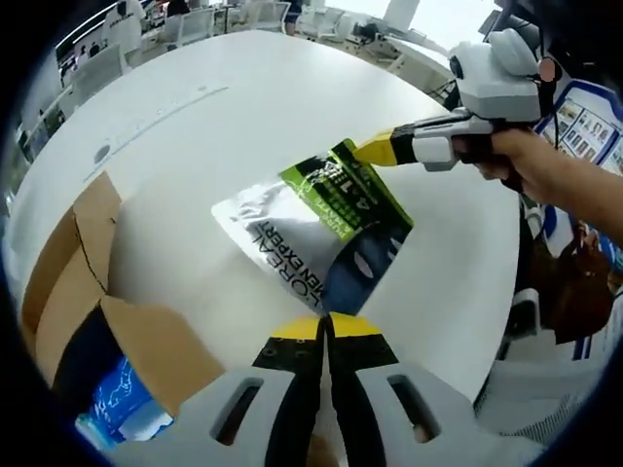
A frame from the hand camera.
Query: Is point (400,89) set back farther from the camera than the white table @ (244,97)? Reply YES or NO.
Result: YES
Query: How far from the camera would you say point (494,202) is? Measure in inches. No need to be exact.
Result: ~11 in
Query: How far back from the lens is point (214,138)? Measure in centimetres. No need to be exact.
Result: ~21 cm
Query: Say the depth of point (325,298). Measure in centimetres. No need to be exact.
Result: ~13 cm
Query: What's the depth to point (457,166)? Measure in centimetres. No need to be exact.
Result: ~28 cm
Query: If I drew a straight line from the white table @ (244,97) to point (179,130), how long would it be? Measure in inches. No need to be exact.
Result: ~4 in
